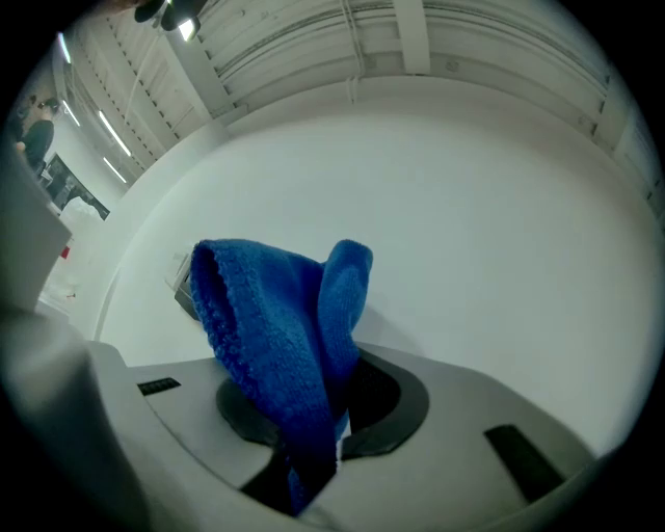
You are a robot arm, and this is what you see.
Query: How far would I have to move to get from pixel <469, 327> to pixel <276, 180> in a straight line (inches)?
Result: It's about 13.7 in.
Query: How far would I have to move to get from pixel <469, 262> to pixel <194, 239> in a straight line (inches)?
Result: It's about 17.1 in.
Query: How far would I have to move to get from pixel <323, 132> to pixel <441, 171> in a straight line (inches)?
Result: It's about 13.8 in.
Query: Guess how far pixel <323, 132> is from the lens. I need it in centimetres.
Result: Roughly 35.9 cm.
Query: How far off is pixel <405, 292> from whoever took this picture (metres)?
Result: The depth is 0.110 m.
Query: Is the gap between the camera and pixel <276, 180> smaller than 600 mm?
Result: Yes
